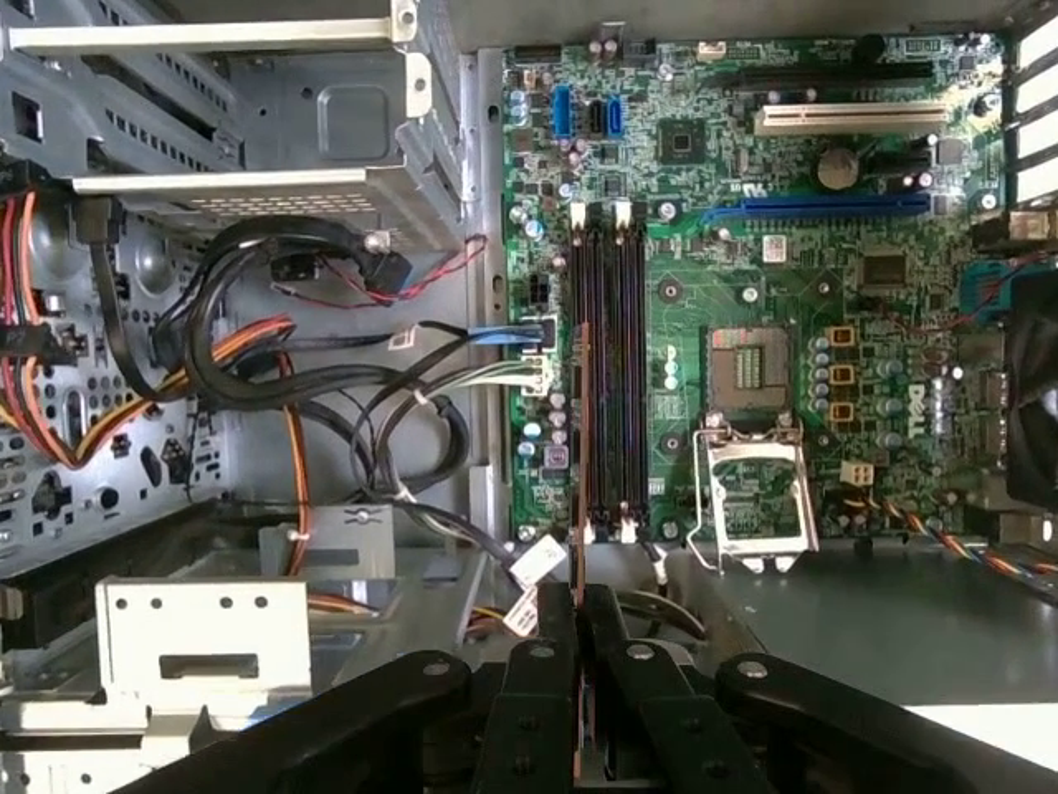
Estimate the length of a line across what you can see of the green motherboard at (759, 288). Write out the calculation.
True size ~ 23.0 cm
Edges: (510, 293), (989, 284)
Apparent size = sqrt((989 - 510)**2 + (293 - 284)**2) = 479 px
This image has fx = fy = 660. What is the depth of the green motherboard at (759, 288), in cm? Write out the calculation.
Depth = focal length * true size / apparent size = 660 * 23.0 / 479 = 31.7 cm
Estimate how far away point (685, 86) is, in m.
0.31
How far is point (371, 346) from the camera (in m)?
0.33
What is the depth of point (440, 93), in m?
0.24
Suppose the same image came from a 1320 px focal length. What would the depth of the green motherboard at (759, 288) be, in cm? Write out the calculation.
Depth = focal length * true size / apparent size = 1320 * 23.0 / 479 = 63.4 cm
